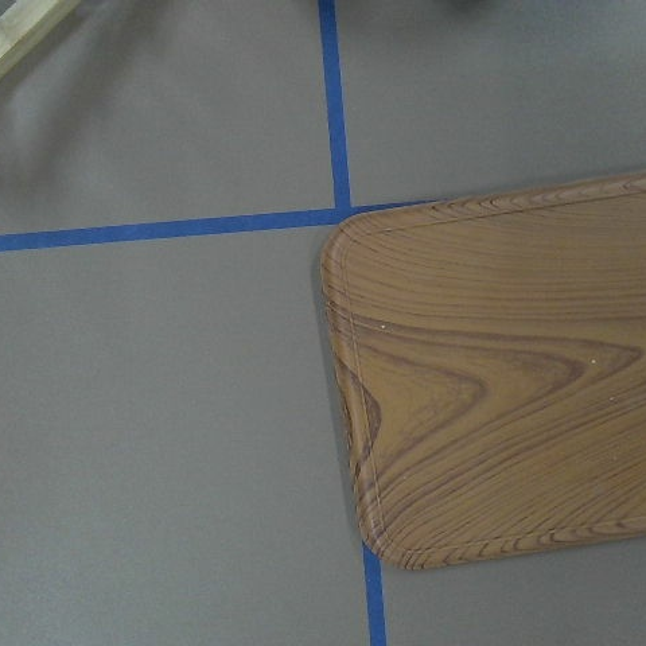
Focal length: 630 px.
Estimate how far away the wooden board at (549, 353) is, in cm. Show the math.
True size: about 21.2 cm
Endpoints: (525, 192), (578, 544)
Size in the image = sqrt((578 - 525)^2 + (544 - 192)^2) = 356 px
Depth = focal length * true size / size in the image = 630 * 21.2 / 356 = 37.5 cm
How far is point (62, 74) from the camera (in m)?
0.390
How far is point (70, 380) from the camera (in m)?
0.387
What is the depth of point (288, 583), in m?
0.384
